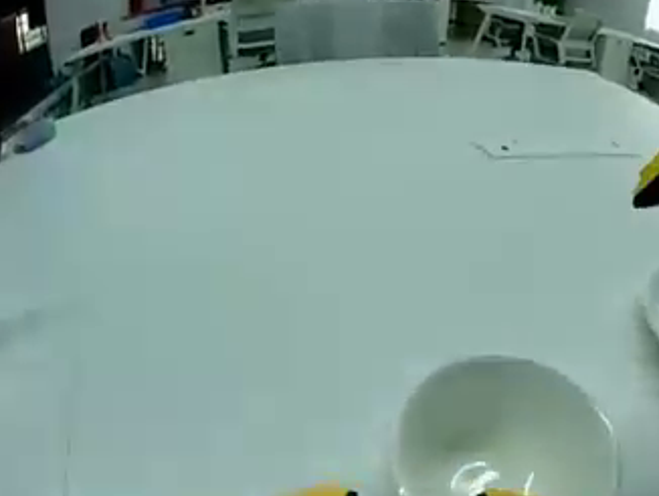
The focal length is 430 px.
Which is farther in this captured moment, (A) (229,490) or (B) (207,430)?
(B) (207,430)

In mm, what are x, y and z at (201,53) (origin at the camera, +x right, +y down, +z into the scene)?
(-918, -1330, 2628)

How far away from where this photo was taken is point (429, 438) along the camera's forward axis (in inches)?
7.06

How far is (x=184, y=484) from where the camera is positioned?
201mm

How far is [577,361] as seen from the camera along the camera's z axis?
246mm

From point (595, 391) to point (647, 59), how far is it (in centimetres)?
458.1

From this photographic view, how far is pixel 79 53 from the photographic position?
2.570m

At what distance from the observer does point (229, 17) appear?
2529mm

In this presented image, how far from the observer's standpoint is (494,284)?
1.024ft

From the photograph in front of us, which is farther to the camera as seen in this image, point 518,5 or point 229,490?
point 518,5

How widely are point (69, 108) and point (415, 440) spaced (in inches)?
142.72

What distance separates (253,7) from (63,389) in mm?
2811

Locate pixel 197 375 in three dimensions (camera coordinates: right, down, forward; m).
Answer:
(-0.089, 0.080, 0.262)

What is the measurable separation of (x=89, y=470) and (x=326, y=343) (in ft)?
0.588

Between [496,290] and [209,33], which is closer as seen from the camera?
[496,290]

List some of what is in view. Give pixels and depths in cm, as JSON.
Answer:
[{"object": "white cup", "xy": [508, 444], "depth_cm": 18.6}, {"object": "white table", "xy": [231, 243], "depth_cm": 37.4}]

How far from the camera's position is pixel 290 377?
257 mm

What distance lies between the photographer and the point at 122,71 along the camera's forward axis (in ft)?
12.898
